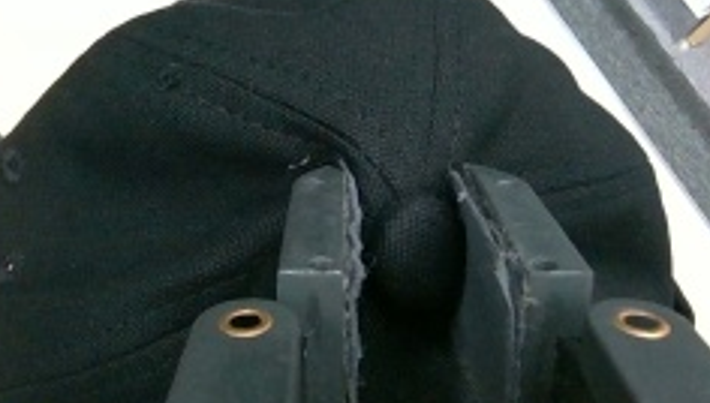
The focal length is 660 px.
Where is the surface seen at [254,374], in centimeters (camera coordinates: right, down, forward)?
(-1.0, 1.7, 6.4)

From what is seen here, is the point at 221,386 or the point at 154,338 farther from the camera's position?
the point at 154,338

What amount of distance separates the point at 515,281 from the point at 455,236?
2.4 cm

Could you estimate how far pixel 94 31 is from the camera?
44.2 centimetres

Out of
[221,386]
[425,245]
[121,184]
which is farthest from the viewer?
[121,184]

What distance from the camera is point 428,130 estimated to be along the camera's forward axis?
11.5 centimetres

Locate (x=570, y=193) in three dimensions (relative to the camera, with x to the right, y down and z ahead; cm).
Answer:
(4.2, -0.2, 12.9)

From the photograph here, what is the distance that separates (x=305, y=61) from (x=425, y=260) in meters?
0.04

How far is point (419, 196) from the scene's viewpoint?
106 millimetres

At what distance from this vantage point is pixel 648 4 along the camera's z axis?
1503 millimetres

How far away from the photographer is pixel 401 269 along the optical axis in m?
0.10

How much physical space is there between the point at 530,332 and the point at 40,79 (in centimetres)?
42.0

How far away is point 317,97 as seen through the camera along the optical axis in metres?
0.11

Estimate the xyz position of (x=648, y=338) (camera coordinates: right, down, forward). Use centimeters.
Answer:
(3.0, 1.4, 6.8)

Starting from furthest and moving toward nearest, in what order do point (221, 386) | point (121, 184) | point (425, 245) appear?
1. point (121, 184)
2. point (425, 245)
3. point (221, 386)

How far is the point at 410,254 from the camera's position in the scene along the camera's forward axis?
101 millimetres

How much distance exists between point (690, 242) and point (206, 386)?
50.5 cm

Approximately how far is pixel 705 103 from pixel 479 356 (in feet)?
5.09

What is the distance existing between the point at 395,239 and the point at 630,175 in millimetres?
64

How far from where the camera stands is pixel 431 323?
0.11m

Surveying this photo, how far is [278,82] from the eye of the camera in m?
0.11

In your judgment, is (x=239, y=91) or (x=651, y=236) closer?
(x=239, y=91)

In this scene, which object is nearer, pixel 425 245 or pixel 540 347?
pixel 540 347
